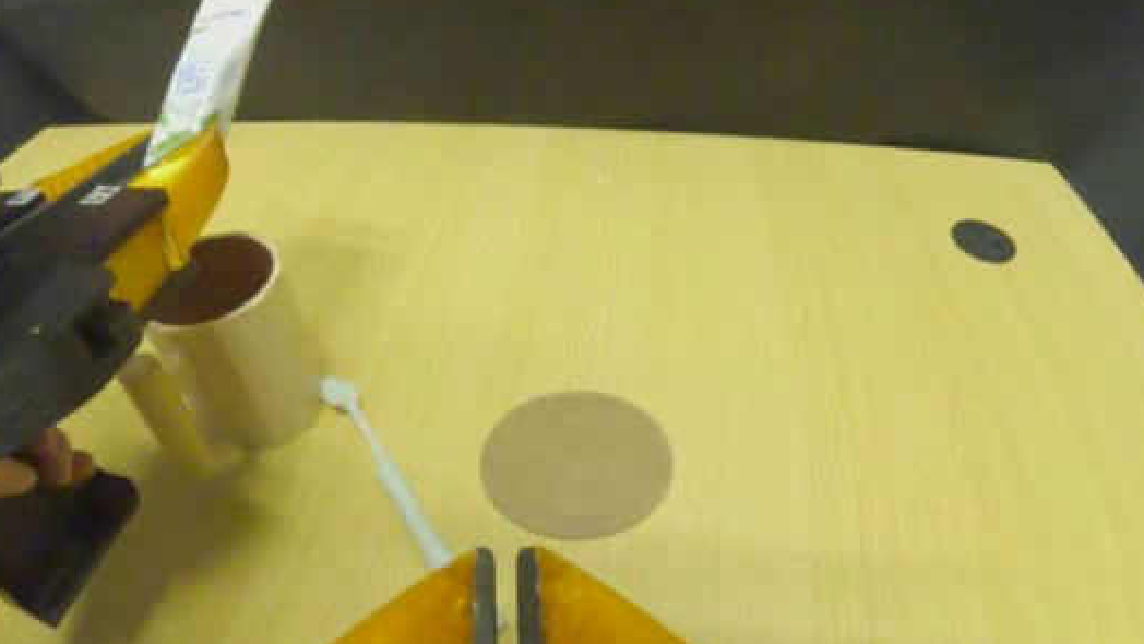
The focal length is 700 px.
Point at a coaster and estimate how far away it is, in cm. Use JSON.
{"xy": [575, 463], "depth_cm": 32.5}
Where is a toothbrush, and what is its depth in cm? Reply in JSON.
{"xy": [389, 479], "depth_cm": 32.3}
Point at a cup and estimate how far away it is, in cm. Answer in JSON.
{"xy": [230, 335], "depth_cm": 28.8}
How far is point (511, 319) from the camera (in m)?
0.413
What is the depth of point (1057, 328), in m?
0.356
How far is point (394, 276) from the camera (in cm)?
45.2
